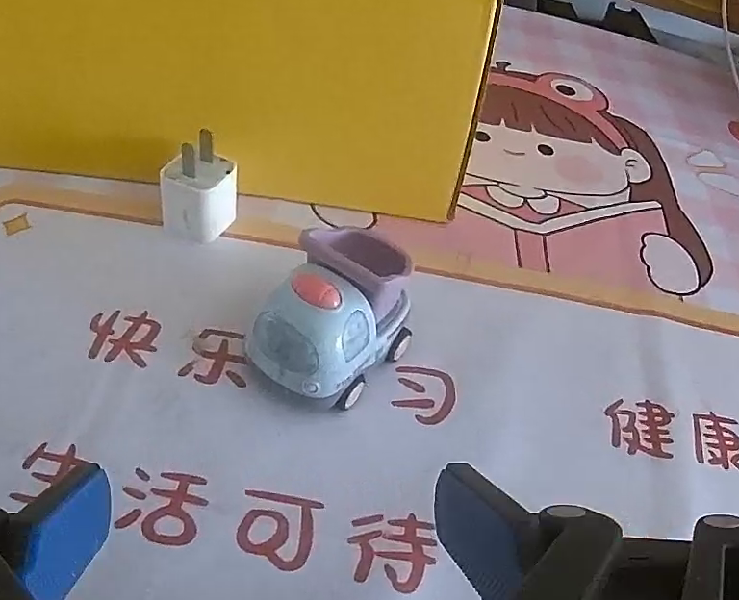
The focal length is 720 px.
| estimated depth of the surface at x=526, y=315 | 0.29m |
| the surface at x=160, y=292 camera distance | 0.27m |
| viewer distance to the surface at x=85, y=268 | 0.28m |
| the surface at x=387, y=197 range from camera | 0.32m |
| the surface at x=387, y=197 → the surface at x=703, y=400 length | 0.16m |
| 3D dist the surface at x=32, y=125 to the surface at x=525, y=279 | 0.23m |
